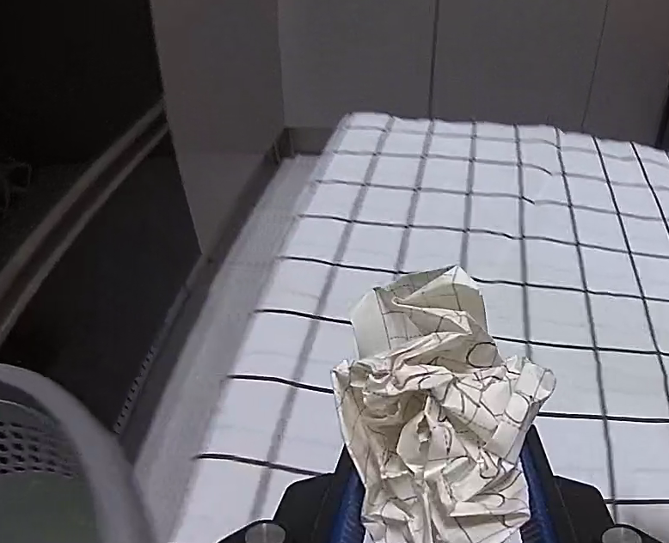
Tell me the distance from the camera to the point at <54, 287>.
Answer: 52.7 centimetres
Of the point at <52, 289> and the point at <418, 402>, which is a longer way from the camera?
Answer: The point at <52, 289>
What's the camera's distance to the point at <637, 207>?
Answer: 35.9 centimetres
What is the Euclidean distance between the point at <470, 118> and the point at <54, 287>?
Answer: 94.2 centimetres
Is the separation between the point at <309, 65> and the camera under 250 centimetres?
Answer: Yes
